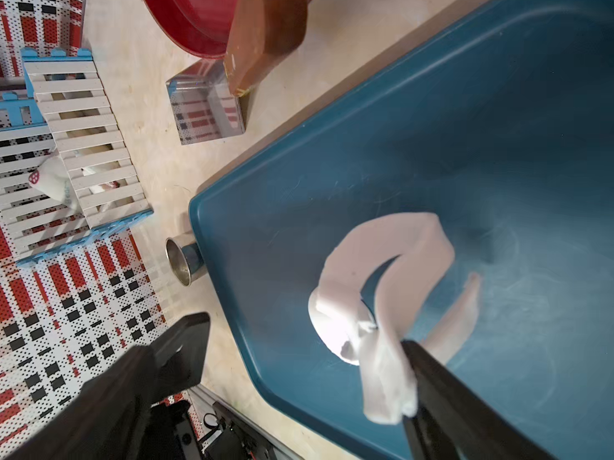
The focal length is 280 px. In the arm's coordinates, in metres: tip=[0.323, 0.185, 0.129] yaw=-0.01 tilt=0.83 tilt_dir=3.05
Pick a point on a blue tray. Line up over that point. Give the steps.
Blue tray: at (507, 131)
Going straight down, the gripper lands at: (412, 244)
Error right in the picture ≈ 0.027 m
Error up in the picture ≈ 0.064 m
Picture right, in the arm's axes = (cos(yaw), sin(yaw)) = (cos(-0.01), sin(-0.01)) = (1.000, -0.010)
Picture up, in the arm's axes = (-sin(yaw), cos(yaw)) = (0.010, 1.000)
Move = error right * picture right + error up * picture up = 0.027 * (1.000, -0.010) + 0.064 * (0.010, 1.000) = (0.028, 0.064) m
Target = tip + move = (0.323, 0.185) + (0.028, 0.064) = (0.351, 0.249) m
Length of the move = sqrt(0.028^2 + 0.064^2) = 0.070 m
Already lined up (within 0.02 m)? 0.070 >= 0.02, so no
